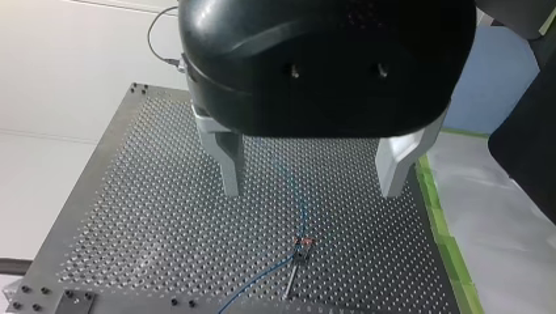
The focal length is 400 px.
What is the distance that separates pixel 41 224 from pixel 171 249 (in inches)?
41.43

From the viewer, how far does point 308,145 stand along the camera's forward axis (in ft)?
3.504

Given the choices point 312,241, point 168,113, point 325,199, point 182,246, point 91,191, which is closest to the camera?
point 312,241

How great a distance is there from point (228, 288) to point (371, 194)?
427 mm

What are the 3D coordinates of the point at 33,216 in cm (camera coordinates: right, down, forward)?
(-97.0, 18.4, 155.7)

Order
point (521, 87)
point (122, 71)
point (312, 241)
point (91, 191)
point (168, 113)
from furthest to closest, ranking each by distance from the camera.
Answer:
point (122, 71), point (521, 87), point (168, 113), point (91, 191), point (312, 241)

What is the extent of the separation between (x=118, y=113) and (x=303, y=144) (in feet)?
1.612

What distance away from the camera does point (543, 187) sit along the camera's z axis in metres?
1.027

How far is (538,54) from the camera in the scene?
1.418m

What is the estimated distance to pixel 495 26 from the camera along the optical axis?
4.889 feet

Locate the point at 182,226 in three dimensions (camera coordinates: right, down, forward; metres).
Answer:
(-0.201, 0.117, 0.806)

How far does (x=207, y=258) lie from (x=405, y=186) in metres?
0.533

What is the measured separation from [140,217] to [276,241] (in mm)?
277

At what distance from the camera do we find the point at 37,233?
1.503 m

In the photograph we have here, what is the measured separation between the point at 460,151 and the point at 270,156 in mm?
576

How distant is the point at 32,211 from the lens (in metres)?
1.573

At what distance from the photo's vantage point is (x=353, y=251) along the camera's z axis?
0.826 m

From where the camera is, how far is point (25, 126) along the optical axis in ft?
6.038

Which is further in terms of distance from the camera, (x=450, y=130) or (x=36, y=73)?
(x=36, y=73)

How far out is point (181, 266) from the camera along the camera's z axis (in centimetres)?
73.9

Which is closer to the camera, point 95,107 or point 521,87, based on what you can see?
point 521,87

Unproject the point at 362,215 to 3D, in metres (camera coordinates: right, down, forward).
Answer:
(0.183, 0.105, 0.909)

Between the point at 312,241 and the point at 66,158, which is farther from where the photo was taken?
the point at 66,158
